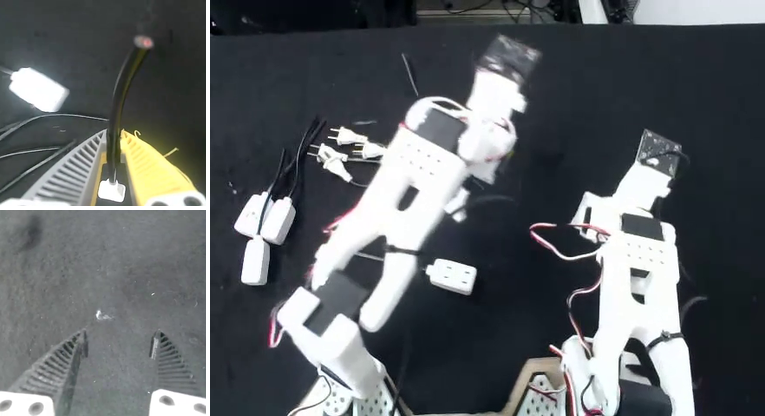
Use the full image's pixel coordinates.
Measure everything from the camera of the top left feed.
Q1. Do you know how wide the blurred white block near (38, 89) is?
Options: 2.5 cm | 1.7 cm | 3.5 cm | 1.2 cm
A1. 3.5 cm

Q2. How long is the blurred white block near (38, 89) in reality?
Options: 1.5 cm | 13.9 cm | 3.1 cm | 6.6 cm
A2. 6.6 cm

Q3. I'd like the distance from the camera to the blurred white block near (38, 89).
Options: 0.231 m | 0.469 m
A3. 0.231 m

